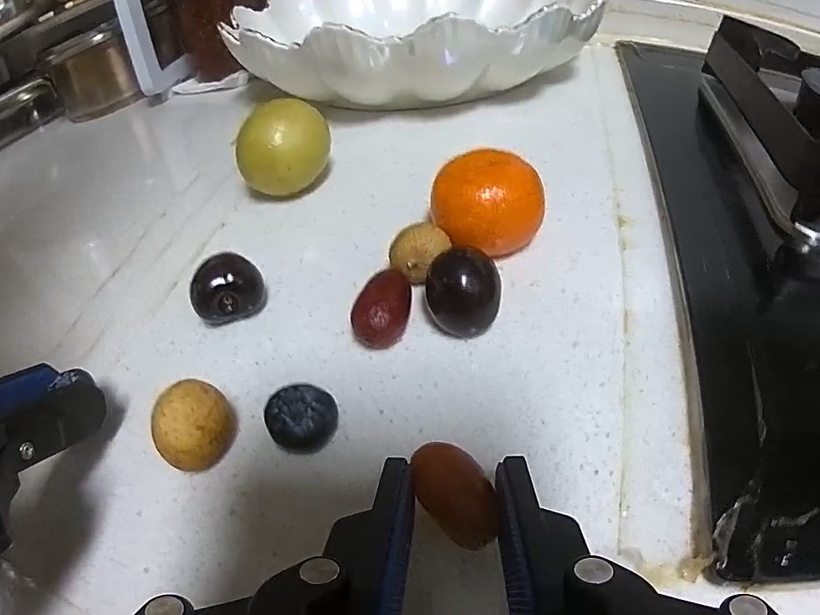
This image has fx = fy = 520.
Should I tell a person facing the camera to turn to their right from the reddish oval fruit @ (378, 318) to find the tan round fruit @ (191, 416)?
yes
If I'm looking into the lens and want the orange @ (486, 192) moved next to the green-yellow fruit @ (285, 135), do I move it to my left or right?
right
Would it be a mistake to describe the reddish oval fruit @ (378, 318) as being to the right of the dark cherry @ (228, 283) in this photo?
no
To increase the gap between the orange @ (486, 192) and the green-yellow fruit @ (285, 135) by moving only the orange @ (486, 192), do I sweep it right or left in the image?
right
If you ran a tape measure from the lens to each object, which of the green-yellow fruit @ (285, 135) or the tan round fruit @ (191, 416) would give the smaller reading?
the tan round fruit
